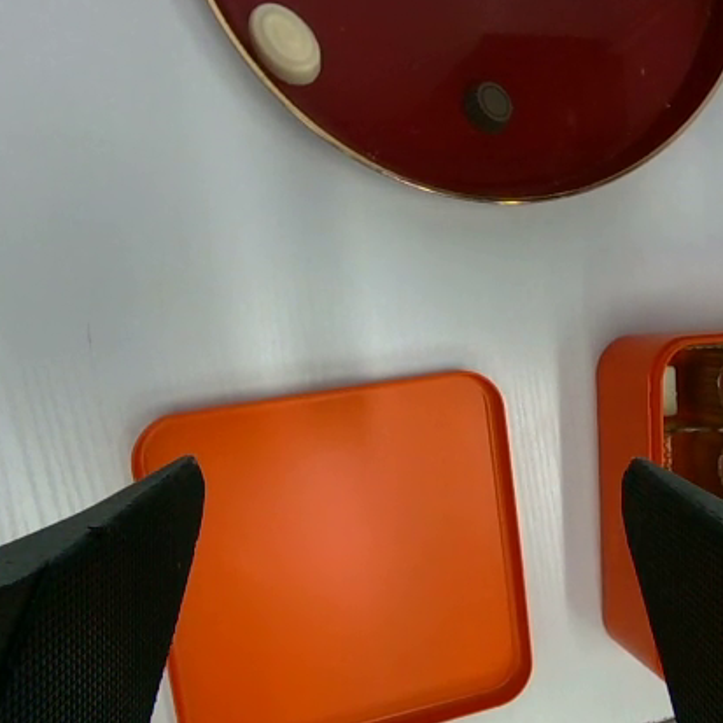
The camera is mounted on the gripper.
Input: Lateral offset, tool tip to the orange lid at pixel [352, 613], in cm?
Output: Left: 3.5cm
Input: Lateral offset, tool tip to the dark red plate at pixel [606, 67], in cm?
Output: Right: 10.2cm
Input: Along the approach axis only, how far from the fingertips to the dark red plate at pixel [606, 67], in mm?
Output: 286mm
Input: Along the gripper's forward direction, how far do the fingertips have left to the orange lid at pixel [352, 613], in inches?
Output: 2.3in
